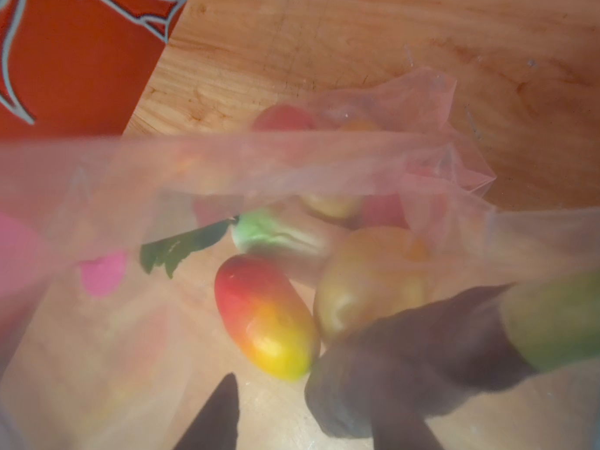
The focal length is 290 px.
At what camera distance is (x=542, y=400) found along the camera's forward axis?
0.206 m

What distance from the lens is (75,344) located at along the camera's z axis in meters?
0.375

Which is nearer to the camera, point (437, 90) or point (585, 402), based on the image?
point (585, 402)

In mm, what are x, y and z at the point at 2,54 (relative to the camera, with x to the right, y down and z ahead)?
(-328, -177, 327)

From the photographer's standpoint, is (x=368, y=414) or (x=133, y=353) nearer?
(x=368, y=414)

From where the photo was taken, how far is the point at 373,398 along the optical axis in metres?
0.247

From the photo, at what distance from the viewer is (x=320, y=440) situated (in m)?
0.255

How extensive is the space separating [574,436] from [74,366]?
49.4 centimetres

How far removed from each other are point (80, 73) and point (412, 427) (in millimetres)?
508

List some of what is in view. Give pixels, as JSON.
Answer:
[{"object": "food", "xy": [264, 320]}]

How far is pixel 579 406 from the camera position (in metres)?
0.198

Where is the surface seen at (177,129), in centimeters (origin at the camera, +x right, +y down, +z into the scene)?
(-15.5, -11.4, 37.4)

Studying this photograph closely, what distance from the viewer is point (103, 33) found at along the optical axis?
15.48 inches

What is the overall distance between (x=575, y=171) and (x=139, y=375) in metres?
0.451

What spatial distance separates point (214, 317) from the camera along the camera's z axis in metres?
0.310

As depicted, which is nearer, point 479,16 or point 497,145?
point 497,145

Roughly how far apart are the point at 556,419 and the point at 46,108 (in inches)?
23.40

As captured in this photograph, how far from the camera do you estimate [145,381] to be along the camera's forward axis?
12.93 inches
